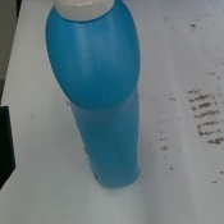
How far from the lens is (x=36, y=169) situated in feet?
0.944

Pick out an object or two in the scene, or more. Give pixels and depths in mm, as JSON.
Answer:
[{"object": "blue bottle", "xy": [99, 83], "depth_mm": 145}]

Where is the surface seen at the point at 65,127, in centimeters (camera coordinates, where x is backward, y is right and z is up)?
(-31.1, -5.1, -1.7)

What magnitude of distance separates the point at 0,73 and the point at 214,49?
1112mm

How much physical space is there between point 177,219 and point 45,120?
0.568 feet

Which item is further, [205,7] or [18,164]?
[205,7]

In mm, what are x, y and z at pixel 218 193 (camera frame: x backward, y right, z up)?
(-257, 98, -75)

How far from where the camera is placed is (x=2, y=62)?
130.2 centimetres

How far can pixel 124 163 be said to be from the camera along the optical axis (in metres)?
0.224

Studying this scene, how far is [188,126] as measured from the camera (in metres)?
0.298

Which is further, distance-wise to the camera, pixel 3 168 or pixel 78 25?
pixel 78 25

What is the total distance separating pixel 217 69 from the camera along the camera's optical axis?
0.337 metres

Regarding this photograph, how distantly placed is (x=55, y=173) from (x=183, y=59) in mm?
207

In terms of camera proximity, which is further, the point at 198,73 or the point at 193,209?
the point at 198,73

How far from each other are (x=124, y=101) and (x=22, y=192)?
174mm

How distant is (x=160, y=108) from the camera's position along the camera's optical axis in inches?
12.36

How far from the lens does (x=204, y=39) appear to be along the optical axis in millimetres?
368

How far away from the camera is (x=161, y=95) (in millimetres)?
323
